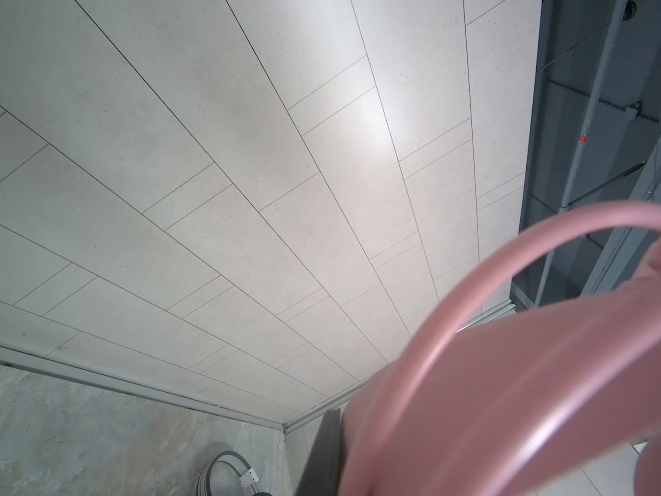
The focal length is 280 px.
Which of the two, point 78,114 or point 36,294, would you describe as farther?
point 36,294

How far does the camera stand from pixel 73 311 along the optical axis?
48.0 cm

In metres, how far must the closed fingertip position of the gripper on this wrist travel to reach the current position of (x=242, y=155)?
0.381

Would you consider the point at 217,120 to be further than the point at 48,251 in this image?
No

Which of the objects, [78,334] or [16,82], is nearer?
[16,82]

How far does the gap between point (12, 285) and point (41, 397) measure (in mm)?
186

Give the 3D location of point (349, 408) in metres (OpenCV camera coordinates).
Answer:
(0.006, 0.046, 0.082)

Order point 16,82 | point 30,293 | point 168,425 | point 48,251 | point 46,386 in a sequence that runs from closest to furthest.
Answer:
point 16,82 → point 48,251 → point 30,293 → point 46,386 → point 168,425

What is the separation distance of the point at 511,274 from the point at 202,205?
44.3 centimetres

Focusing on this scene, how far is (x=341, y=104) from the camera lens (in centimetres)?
39.5

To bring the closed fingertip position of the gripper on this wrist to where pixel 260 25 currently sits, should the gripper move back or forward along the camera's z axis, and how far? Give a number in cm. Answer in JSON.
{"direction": "forward", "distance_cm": 23.3}

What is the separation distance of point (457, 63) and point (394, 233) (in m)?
0.289

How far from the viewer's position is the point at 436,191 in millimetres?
538

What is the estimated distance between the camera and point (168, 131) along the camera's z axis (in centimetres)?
36.3

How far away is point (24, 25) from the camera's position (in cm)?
28.0

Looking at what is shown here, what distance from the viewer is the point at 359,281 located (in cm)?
65.6

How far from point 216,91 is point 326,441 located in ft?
1.253

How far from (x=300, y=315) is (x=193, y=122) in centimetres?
44.4

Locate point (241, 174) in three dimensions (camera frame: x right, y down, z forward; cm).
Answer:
(-13.1, -10.0, 42.1)

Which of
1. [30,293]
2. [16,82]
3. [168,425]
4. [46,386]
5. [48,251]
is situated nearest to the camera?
[16,82]

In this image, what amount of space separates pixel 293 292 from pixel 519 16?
0.564 metres

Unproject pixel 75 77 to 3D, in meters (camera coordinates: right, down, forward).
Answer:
(-0.266, -0.166, 0.310)

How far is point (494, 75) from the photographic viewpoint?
42.5 centimetres

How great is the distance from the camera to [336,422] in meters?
0.082

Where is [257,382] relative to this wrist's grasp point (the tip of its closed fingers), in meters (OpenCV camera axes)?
(-0.217, 0.321, 0.725)

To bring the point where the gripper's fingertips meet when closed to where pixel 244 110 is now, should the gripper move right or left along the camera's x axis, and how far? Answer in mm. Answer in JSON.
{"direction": "left", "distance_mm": 113}

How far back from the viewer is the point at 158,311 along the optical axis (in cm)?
53.7
